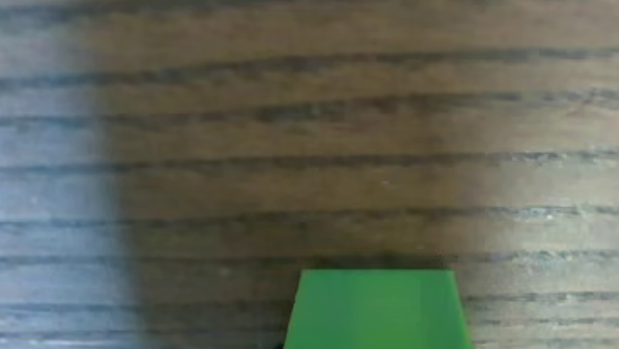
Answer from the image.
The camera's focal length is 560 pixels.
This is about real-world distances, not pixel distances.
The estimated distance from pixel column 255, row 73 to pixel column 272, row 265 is 34 mm.
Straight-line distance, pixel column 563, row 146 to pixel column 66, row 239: 87 mm.
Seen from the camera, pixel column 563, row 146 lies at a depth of 90 mm.
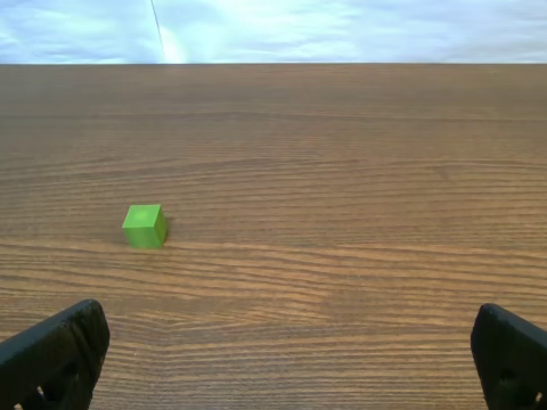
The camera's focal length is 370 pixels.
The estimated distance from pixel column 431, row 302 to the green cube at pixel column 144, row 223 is 235 mm.
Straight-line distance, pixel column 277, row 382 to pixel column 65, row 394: 167 mm.
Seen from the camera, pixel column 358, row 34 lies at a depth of 568 mm.
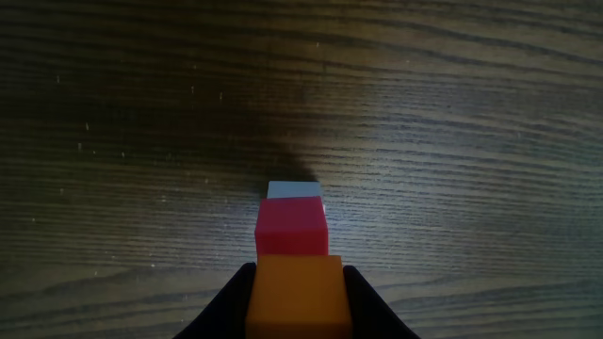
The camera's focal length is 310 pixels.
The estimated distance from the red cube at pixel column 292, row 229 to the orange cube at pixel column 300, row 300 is 34 mm.
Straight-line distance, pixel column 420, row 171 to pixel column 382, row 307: 107 mm.
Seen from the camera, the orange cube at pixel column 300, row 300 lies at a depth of 73 mm.
